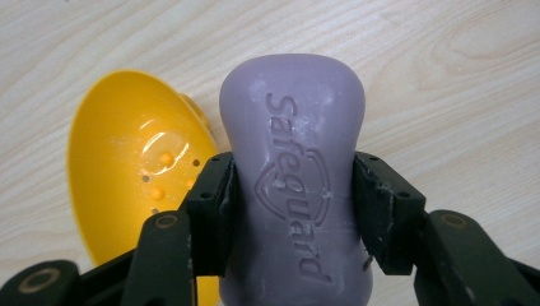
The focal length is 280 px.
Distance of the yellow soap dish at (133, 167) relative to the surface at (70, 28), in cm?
10.7 centimeters
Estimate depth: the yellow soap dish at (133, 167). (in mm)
160 millimeters
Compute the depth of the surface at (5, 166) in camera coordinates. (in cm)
18.6 centimeters
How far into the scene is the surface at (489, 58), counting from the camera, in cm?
18.5 centimeters
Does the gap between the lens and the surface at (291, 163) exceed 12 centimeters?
no
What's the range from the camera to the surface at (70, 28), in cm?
18.2 centimeters
